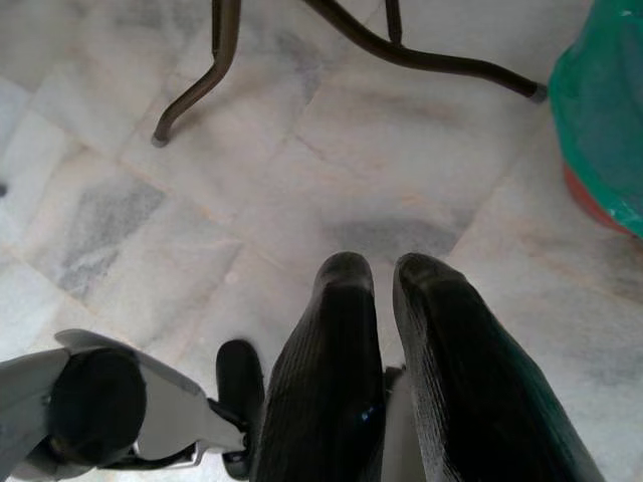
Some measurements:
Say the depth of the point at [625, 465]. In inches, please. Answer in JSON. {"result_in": 20.2}
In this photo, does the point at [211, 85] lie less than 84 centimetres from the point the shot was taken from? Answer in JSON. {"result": true}
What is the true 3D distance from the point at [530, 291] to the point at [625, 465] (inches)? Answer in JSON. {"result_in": 9.3}
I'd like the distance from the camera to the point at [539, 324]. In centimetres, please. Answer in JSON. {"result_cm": 55.9}
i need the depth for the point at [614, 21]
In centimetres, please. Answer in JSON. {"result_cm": 33.3}
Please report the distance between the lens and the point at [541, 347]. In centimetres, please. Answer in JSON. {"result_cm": 55.4}
